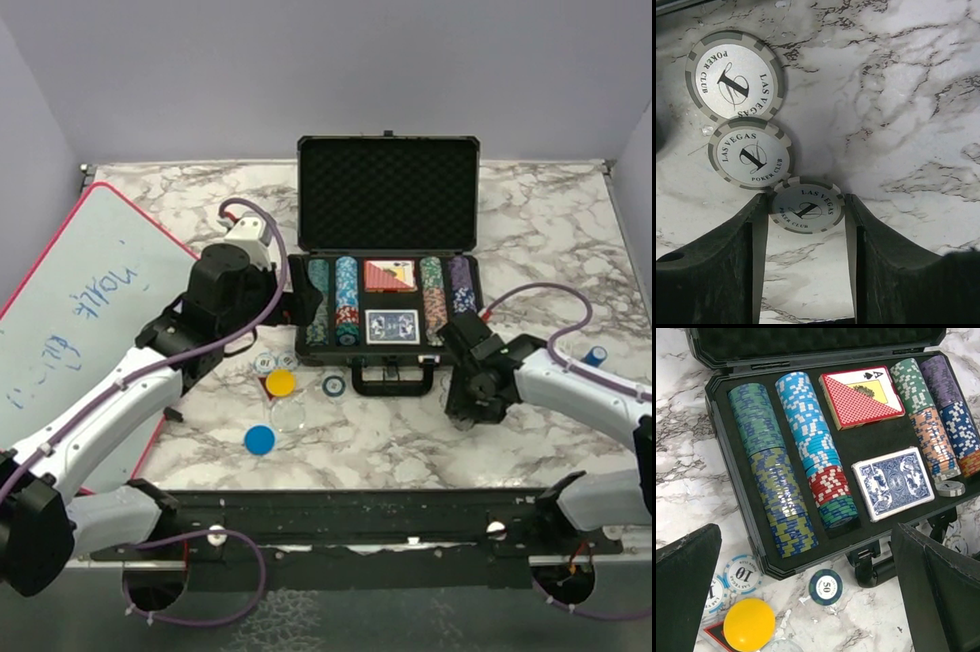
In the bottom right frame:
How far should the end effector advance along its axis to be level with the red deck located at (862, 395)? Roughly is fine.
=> I'd say 0.22 metres.
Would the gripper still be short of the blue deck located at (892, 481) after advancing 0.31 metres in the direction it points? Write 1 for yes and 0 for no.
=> 0
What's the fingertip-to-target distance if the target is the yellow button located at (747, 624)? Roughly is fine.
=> Close to 0.19 metres.
